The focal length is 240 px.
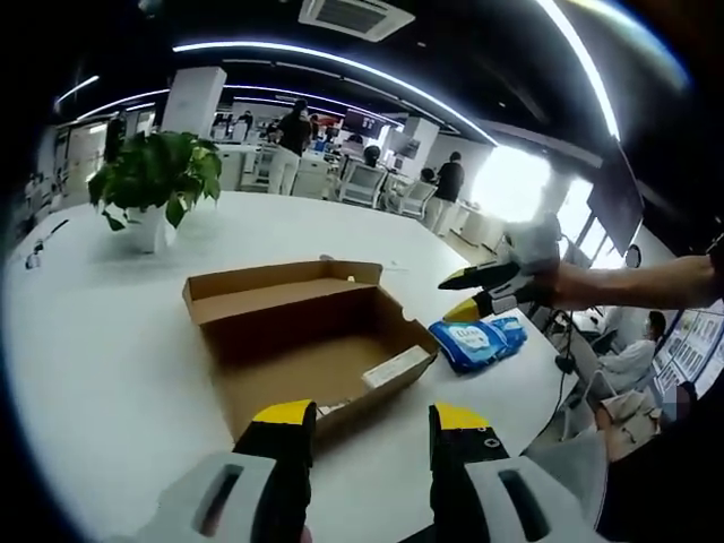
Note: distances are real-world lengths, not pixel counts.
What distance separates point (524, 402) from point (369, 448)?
36.3 cm

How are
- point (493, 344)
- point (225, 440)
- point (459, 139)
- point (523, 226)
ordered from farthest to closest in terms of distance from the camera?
point (459, 139) > point (493, 344) > point (523, 226) > point (225, 440)

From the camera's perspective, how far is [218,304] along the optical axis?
289mm

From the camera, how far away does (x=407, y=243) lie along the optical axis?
0.92m

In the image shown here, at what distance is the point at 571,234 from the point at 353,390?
4563 millimetres

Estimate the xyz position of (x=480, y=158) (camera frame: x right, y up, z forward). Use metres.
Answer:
(2.413, 2.992, 4.341)

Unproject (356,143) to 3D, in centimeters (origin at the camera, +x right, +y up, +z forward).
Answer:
(-22.4, 213.5, 292.5)

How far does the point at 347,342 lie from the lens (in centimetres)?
39.6

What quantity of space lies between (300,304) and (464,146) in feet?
19.57

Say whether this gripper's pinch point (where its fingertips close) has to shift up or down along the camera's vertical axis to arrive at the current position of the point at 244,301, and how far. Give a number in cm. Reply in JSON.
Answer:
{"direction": "up", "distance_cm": 3.7}

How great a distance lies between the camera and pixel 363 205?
2801 mm

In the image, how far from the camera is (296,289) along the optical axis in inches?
15.39

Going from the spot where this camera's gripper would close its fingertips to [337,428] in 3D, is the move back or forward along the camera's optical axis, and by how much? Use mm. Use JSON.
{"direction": "forward", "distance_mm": 140}

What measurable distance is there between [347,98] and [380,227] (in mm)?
5906

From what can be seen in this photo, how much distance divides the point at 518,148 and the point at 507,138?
0.36 m

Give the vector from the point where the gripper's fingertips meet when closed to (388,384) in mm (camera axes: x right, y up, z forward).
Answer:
(22, -61, 150)

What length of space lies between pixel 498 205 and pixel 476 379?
15.966 ft

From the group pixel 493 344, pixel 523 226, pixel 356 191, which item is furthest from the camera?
pixel 356 191

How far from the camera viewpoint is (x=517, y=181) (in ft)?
12.36

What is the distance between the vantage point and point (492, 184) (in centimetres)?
422.2

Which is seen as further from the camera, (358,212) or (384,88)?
(384,88)

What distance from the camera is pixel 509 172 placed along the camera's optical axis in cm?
387.2

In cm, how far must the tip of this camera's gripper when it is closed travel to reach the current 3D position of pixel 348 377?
22.9

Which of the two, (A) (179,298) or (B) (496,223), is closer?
(A) (179,298)

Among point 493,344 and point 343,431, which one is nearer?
point 343,431

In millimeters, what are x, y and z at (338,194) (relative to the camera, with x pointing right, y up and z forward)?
(-407, 1185, 2683)

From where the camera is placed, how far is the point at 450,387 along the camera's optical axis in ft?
1.26
